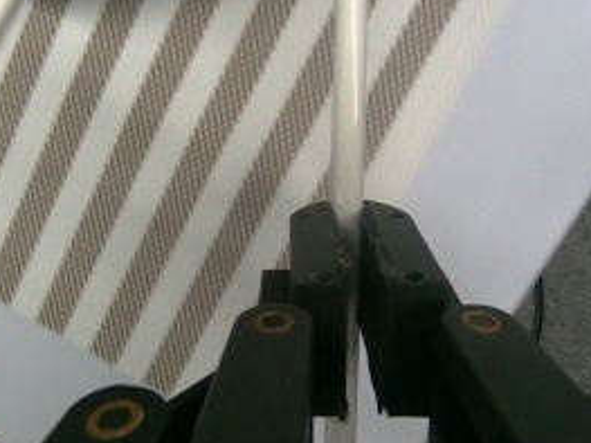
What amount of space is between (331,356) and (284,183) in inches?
3.83

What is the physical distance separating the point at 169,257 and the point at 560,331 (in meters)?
0.84

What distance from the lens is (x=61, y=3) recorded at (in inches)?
6.35

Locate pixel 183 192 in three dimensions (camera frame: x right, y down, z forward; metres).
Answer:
(-0.039, -0.010, 0.169)

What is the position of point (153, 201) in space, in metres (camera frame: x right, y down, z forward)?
(-0.049, -0.007, 0.170)

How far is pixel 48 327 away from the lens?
0.18 meters

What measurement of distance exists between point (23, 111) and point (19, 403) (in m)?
0.11

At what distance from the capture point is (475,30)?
0.15 m

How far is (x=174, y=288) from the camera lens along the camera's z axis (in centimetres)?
17.5

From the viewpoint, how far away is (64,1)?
16.1cm

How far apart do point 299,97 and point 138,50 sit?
56 mm

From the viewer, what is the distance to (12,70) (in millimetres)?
167

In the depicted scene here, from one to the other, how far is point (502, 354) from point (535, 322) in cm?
86.5

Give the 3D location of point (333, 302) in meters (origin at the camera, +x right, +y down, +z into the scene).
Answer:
(0.006, 0.012, 0.073)

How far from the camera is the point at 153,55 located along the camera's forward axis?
162 millimetres

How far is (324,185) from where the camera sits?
0.16 metres

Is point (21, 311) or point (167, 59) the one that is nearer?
point (167, 59)

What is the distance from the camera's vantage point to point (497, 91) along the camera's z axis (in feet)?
0.51

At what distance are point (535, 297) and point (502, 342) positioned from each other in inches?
33.40

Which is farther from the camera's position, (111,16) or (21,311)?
(21,311)

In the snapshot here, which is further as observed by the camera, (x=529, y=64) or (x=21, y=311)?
(x=21, y=311)
